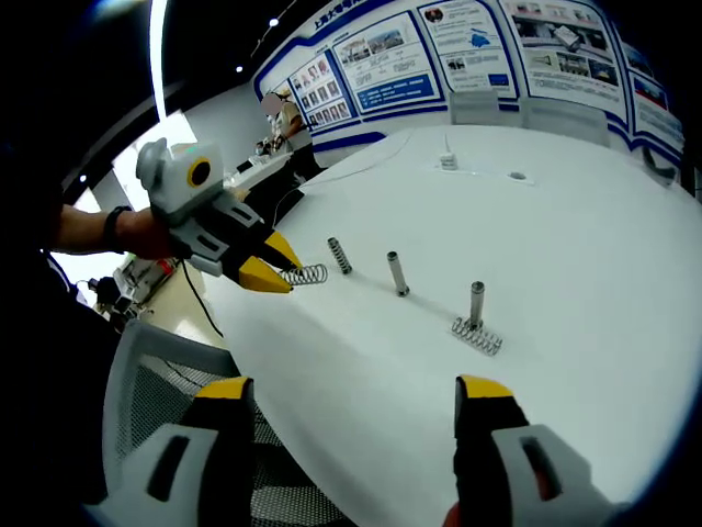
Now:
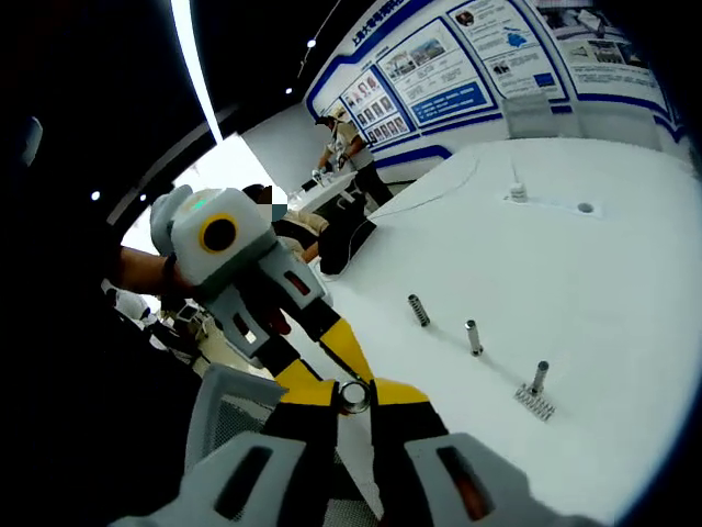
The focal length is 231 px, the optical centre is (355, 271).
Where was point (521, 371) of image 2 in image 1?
[452, 307]
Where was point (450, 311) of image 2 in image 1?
[373, 257]
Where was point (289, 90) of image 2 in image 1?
[239, 68]
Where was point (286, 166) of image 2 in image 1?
[224, 147]
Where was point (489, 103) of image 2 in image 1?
[436, 95]
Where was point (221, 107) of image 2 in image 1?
[169, 81]
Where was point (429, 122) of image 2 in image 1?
[372, 109]
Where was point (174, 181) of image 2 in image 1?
[114, 161]
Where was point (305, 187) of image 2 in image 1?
[240, 168]
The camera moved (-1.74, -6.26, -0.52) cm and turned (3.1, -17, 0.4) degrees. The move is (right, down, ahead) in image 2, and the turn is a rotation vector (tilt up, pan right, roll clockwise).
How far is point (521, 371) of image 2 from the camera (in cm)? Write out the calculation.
Match in image 1: (452, 307)
Lens distortion: too large to triangulate
Depth by eye ≈ 19.2 cm
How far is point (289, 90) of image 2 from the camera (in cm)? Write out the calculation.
Match in image 1: (239, 68)
Lens distortion: too large to triangulate
Depth by eye ≈ 326.0 cm
